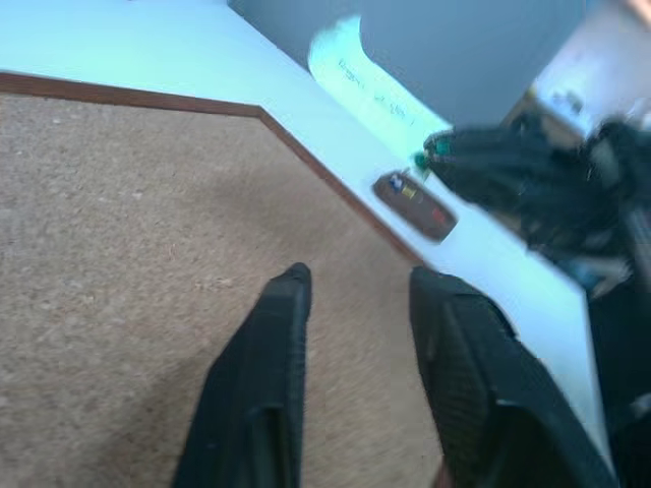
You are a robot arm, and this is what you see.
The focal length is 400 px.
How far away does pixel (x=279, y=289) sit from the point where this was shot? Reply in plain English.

It's about 0.078 meters away.

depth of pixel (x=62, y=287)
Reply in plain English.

0.134 meters or so.

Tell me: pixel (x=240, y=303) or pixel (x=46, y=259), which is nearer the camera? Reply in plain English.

Pixel (x=46, y=259).

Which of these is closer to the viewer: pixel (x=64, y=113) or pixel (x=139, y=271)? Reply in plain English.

Pretty sure it's pixel (x=139, y=271).

